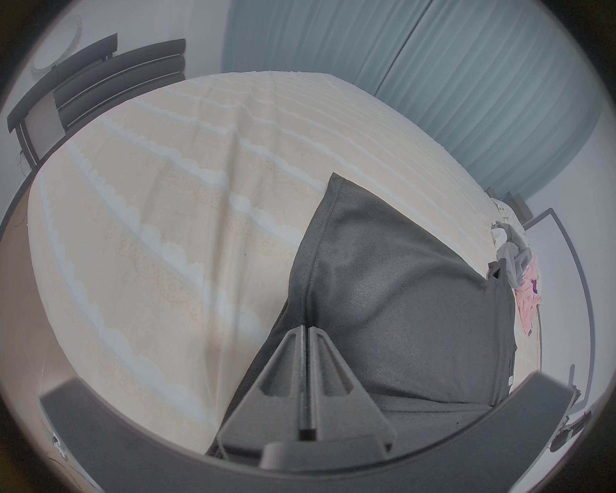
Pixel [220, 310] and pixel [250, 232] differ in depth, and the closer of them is pixel [220, 310].
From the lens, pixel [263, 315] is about 4.3 inches away.
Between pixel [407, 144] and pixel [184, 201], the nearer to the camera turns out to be pixel [184, 201].
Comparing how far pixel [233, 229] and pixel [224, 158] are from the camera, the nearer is pixel [233, 229].
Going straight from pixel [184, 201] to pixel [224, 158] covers 2.6 inches.
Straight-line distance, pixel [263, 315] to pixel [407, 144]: 23.0 inches.
